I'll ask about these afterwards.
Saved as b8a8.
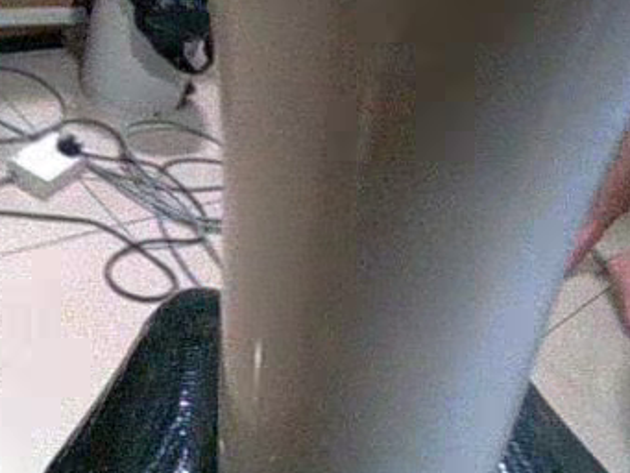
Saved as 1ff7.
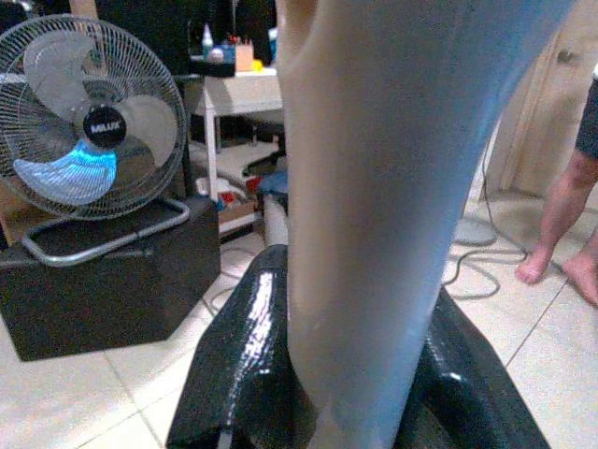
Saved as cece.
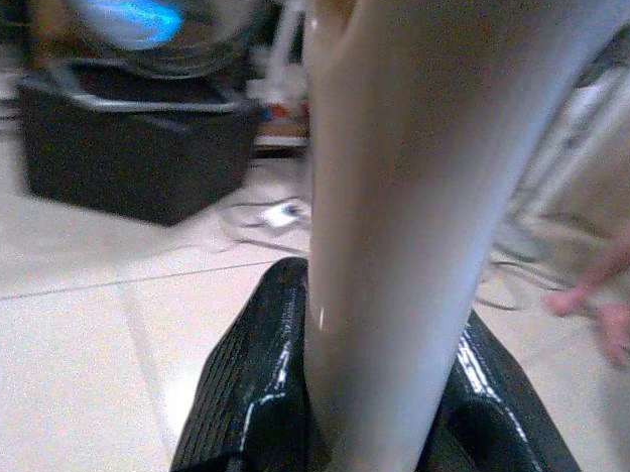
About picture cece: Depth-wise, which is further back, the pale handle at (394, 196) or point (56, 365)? point (56, 365)
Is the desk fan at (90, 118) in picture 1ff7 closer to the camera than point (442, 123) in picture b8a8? no
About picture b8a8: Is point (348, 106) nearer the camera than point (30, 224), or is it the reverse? point (348, 106)
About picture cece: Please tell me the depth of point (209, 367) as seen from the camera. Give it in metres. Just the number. 0.063
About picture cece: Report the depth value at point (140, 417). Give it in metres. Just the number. 0.718
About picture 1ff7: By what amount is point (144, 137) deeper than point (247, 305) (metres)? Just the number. 0.857
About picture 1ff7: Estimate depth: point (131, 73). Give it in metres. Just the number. 0.868
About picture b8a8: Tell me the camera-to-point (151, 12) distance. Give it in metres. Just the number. 1.237
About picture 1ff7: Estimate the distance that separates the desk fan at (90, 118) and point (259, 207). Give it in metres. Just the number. 0.703
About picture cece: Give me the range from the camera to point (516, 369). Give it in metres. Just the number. 0.065
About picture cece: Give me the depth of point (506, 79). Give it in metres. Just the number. 0.039
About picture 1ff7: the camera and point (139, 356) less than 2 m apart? yes
